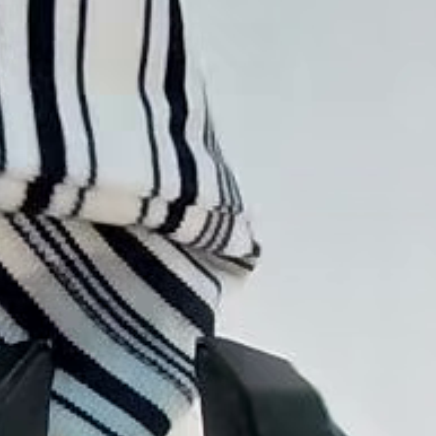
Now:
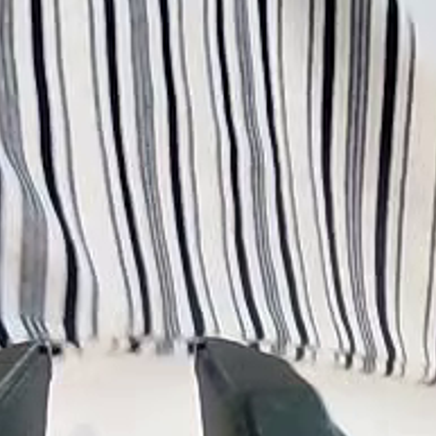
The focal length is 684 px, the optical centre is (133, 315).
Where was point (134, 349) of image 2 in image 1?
moved
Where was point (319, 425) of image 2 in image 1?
on the gripper
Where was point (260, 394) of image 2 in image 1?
on the gripper
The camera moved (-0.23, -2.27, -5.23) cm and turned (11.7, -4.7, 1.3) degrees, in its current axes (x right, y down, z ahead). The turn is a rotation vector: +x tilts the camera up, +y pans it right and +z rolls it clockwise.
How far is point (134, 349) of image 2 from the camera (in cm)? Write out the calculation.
In image 1: it moved, so can't triangulate
Depth by eye ≈ 15.6 cm
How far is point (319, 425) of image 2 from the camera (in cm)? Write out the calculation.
In image 1: it moves with the camera, so can't triangulate
Depth by eye ≈ 6.9 cm
